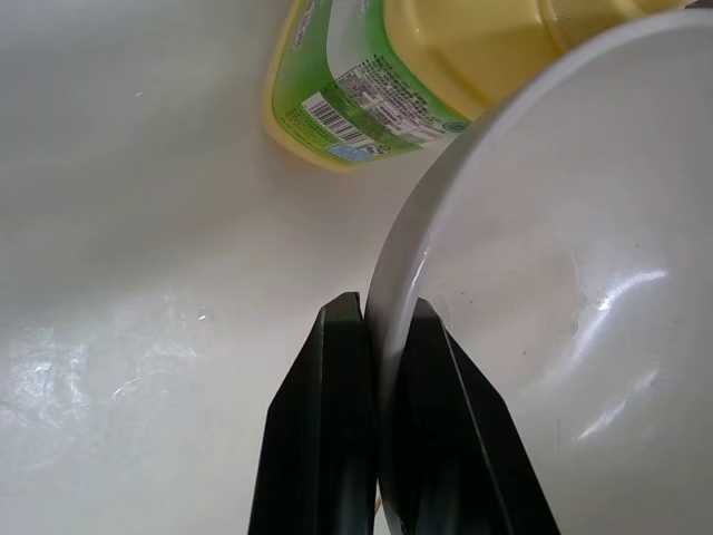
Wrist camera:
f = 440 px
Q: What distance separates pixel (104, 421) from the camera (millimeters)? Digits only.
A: 211
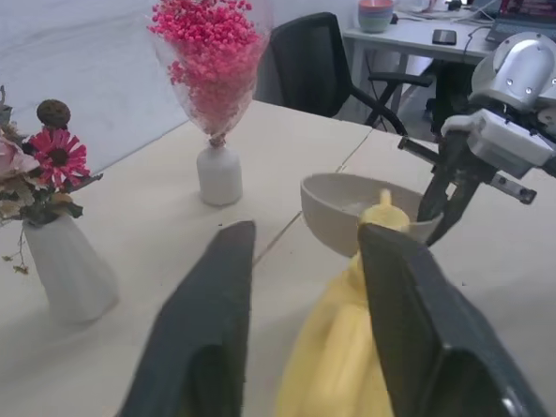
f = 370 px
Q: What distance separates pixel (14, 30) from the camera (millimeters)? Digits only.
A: 537
